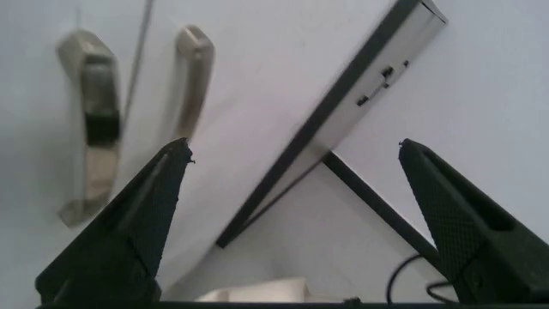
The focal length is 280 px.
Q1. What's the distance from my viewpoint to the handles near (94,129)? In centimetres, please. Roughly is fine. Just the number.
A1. 13

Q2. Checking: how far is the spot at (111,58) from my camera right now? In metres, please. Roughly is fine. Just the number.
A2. 0.12

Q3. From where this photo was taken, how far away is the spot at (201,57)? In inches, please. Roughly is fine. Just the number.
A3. 7

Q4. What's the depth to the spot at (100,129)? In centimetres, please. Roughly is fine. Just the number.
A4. 13

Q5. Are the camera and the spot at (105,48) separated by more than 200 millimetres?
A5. no

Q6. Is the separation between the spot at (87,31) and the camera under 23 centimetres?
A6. yes

